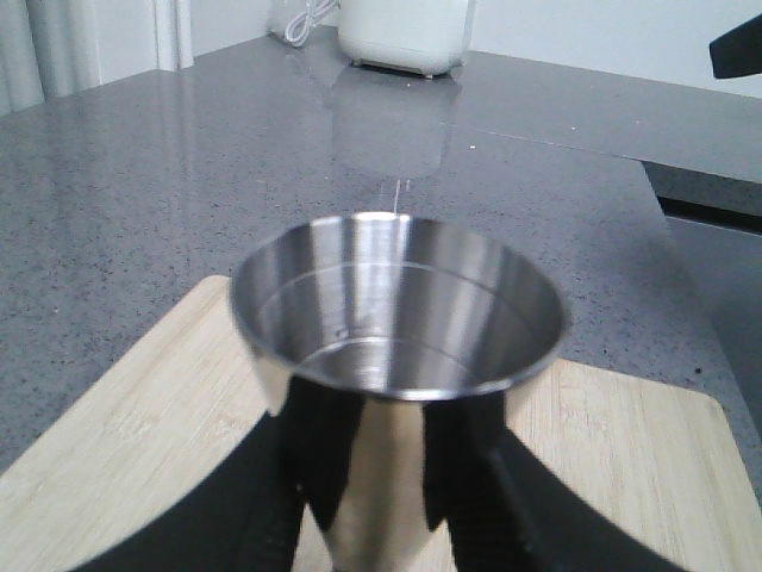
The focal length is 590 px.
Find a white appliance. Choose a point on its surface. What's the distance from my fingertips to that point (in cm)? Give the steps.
Where the fingertips would meet: pixel (379, 429), depth: about 11.6 cm
White appliance: pixel (419, 36), depth: about 90.6 cm
Ahead = object depth - fingertip depth = 90.6 - 11.6 = 79.0 cm
Right of the fingertips: about 5.9 cm
Down from the fingertips: about -37.9 cm
Total distance = sqrt(ahead^2 + right^2 + down^2) = sqrt(79.0^2 + 5.9^2 + (-37.9)^2) = 87.8 cm
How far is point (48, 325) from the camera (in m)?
0.308
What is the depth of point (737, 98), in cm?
114.3
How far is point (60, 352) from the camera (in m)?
0.291
